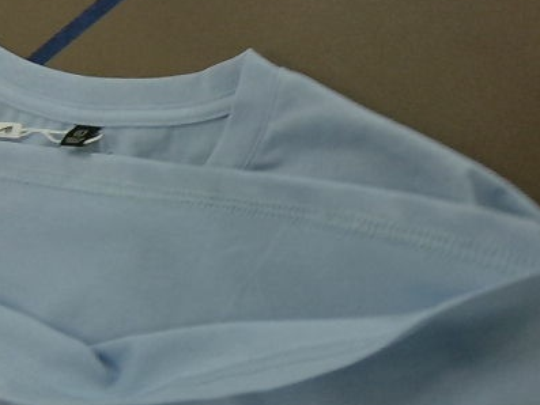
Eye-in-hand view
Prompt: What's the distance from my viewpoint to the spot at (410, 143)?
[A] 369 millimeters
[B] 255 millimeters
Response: [B] 255 millimeters

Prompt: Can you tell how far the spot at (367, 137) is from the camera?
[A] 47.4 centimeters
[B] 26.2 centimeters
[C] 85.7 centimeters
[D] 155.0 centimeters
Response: [B] 26.2 centimeters

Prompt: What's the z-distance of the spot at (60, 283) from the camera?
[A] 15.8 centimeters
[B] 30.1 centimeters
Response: [B] 30.1 centimeters

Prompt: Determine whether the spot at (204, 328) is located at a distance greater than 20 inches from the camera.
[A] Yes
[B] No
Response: [B] No

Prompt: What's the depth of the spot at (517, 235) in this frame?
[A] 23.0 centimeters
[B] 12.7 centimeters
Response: [A] 23.0 centimeters

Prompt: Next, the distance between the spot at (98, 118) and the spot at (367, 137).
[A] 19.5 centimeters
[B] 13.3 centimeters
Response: [B] 13.3 centimeters

